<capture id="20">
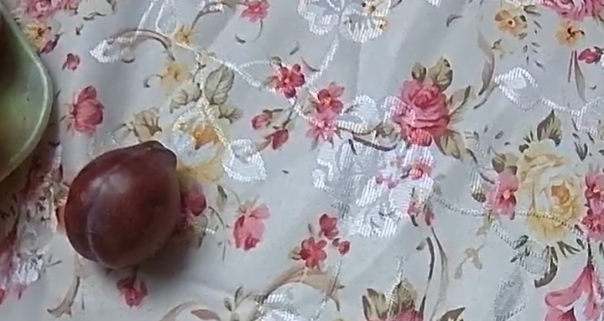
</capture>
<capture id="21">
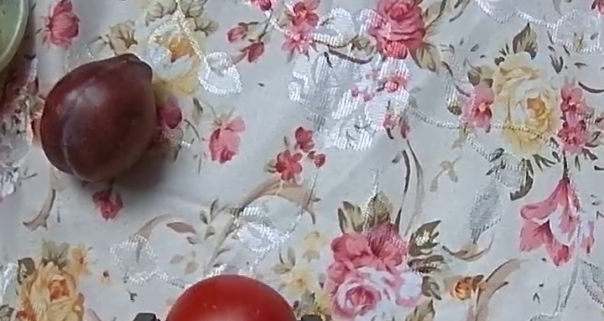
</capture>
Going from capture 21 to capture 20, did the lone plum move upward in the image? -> no
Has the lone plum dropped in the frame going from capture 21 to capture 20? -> yes
